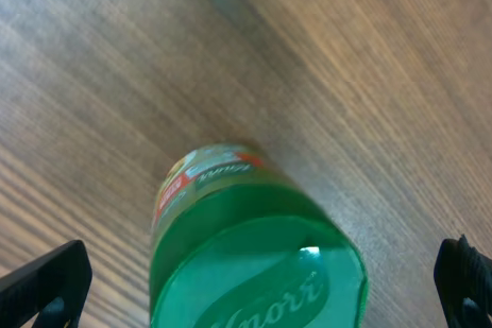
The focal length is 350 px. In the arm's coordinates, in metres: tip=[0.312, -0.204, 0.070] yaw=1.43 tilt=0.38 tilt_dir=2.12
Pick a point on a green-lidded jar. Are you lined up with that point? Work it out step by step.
Green-lidded jar: pixel (257, 268)
Spot straight below the gripper: (260, 259)
Offset right in the image ~ -0.002 m
Offset up in the image ~ 0.000 m
Image right, in the arm's axes = (cos(yaw), sin(yaw)) = (cos(1.43), sin(1.43)) = (0.140, 0.990)
Image up, in the arm's axes = (-sin(yaw), cos(yaw)) = (-0.990, 0.140)
Move = offset right * image right + offset up * image up = -0.002 * (0.140, 0.990) + 0.000 * (-0.990, 0.140) = (0.000, -0.002) m
Target = tip + move = (0.312, -0.204) + (0.000, -0.002) = (0.312, -0.206) m
Length of the move = sqrt(0.000**2 + (-0.002)**2) = 0.002 m
Lined up (within 0.02 m)? 0.002 < 0.02, so yes
